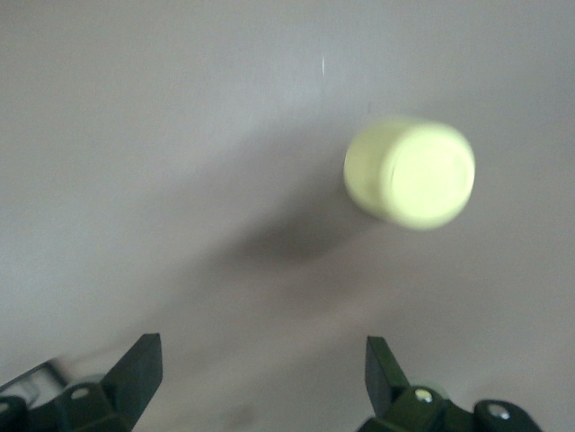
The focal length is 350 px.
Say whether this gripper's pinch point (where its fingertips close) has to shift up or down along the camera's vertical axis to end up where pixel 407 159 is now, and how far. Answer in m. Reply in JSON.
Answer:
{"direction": "up", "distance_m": 0.092}

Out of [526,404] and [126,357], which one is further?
[526,404]

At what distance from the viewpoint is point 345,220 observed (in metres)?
0.29

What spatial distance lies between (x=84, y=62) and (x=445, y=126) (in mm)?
285

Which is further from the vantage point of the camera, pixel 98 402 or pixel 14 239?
pixel 14 239

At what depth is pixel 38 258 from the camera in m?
0.30

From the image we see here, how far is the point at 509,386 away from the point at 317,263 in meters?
0.22

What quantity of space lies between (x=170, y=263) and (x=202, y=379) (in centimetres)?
11.7

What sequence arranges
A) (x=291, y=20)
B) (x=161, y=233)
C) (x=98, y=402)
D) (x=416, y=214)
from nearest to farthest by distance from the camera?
(x=98, y=402), (x=416, y=214), (x=291, y=20), (x=161, y=233)

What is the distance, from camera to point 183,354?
0.32m

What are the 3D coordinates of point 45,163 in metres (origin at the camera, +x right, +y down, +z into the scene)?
(-0.201, -0.044, 0.283)

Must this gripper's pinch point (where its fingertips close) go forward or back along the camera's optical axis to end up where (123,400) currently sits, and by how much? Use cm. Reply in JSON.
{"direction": "back", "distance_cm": 4.7}

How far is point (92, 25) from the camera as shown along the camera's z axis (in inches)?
10.26

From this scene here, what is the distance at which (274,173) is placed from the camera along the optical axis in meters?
0.28

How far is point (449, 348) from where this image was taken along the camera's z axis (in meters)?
0.32

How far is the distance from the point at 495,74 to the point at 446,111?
0.04 m

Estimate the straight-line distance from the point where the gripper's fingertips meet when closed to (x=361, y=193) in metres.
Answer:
0.13

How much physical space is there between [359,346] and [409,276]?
7.8 centimetres

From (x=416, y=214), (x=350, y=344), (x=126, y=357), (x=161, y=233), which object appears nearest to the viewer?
(x=126, y=357)

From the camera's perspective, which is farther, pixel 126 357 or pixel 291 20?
pixel 291 20

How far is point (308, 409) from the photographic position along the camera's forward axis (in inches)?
13.03

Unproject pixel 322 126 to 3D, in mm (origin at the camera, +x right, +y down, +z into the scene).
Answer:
(25, -72, 275)

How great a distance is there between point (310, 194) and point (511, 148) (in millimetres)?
165

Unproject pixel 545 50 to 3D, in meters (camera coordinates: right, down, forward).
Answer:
(0.193, -0.126, 0.260)

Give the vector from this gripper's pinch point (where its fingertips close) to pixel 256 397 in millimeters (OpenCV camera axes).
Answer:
(-21, 111, 165)

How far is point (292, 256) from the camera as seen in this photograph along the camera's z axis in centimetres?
29.8

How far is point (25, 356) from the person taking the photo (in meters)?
0.32
